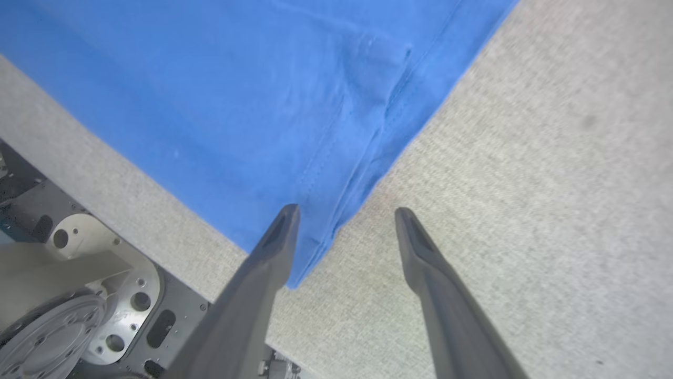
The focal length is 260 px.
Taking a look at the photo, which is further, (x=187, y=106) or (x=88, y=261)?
(x=88, y=261)

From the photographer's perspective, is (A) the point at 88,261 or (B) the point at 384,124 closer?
(B) the point at 384,124

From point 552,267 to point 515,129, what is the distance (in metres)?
0.06

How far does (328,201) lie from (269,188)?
0.090 ft

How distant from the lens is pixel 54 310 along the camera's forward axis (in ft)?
0.85

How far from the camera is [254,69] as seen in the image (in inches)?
4.33

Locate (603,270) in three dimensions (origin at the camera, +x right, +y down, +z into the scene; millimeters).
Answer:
(122, 37, 114)

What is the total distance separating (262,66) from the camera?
110mm

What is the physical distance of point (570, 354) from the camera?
0.12 meters

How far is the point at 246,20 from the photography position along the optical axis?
107mm

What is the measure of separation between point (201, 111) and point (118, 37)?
51 mm

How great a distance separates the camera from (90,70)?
0.379 feet

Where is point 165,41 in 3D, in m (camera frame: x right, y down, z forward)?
(-0.075, -0.065, 0.111)

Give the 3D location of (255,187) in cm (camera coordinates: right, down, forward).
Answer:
(-3.6, -0.1, 11.7)

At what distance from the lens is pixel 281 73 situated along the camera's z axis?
10.9cm

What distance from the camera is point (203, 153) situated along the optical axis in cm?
11.7

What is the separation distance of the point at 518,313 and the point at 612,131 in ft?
0.30

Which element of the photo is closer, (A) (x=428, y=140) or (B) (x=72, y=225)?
(A) (x=428, y=140)

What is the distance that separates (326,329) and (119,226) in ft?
0.39

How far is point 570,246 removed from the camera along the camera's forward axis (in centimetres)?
11.4

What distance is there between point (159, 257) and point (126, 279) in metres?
0.33
